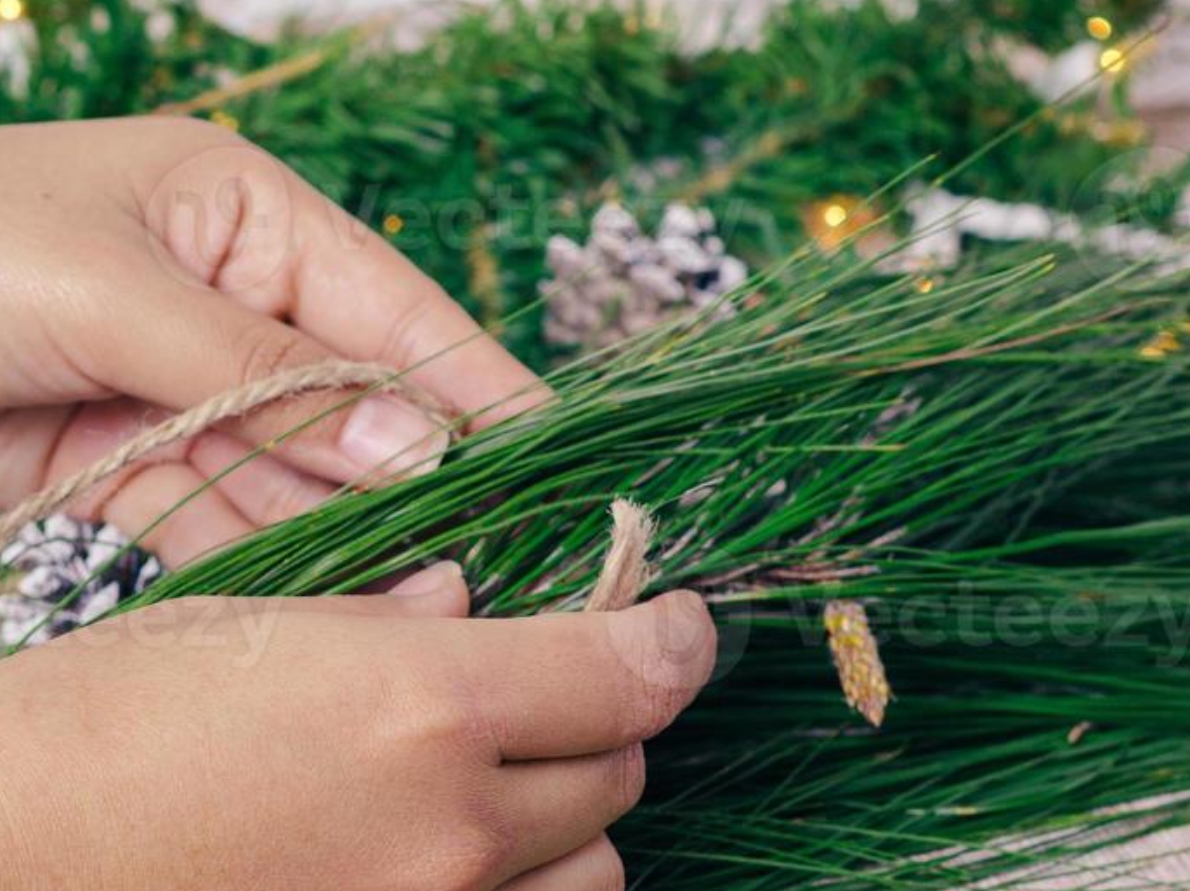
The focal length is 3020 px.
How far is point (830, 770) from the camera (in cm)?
45.7
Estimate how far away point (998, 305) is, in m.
0.447
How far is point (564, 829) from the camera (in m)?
0.409
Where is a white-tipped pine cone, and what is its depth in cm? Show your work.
Location: (632, 276)
Edge pixels: (543, 309), (722, 245)
Apparent span = sqrt((722 - 543)^2 + (309 - 245)^2) = 190 px
Actual span: about 3.3 cm
Depth = focal length * actual span / apparent span = 3020 * 3.3 / 190 = 52.5 cm
